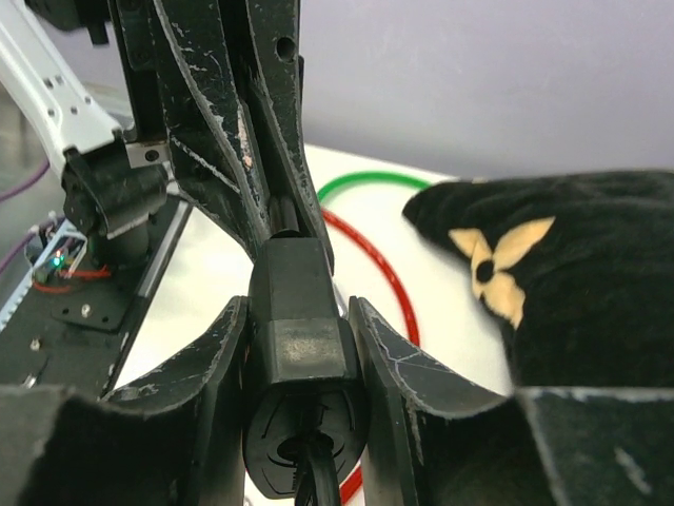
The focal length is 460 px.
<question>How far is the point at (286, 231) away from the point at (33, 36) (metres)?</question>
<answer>0.377 m</answer>
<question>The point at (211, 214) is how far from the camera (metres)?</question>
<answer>0.189 m</answer>
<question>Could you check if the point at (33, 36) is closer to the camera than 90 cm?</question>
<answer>yep</answer>
